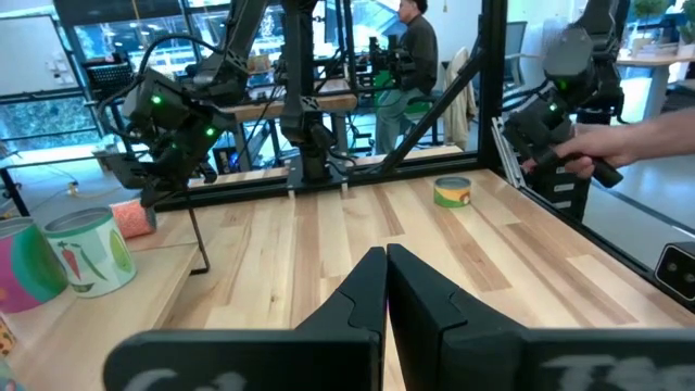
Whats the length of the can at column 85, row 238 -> 3.8 inches
